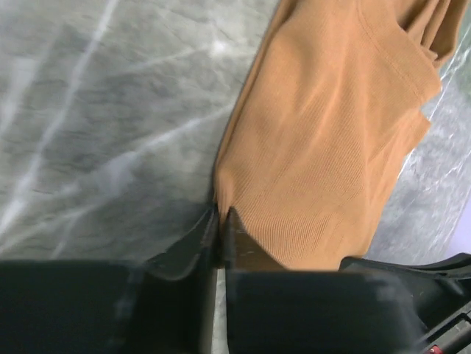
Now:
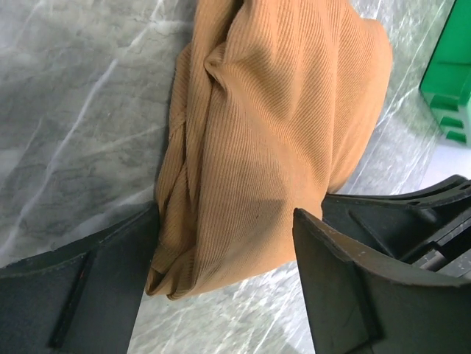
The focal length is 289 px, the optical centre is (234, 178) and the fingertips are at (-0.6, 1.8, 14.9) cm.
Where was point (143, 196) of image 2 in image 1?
[177, 136]
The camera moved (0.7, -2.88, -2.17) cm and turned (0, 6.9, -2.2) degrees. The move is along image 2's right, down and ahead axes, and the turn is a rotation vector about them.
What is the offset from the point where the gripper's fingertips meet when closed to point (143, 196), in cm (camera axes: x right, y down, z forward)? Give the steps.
In image 1: (177, 136)
Lens distortion: small
Without the rotation = (177, 136) rotated by (0, -6.9, 2.2) degrees = (142, 132)
Shift in y = 132 - 196 = -64 px
Pixels from centre = 132 - 178 = -46 px
Depth = (focal length * move down - pixels from centre * move ahead) / shift = (289 * (-2.88) - (-46) * (-2.17)) / (-64) = (-832.32 - 99.82) / (-64) = -932.14 / (-64) = 14.6 cm
Right of the camera = (x - centre x) * depth / focal length = (143 - 234) * 14.6 / 289 = -4.6 cm
Down from the camera = (y - centre y) * depth / focal length = (196 - 178) * 14.6 / 289 = 0.9 cm
From the fingertips = (right, down, depth) - fingertips = (-4.6, 0.9, 14.6) - (-0.6, 1.8, 14.9) = (-4.0, -0.9, -0.3) cm
If I closed now, would that point be between the fingertips? maybe
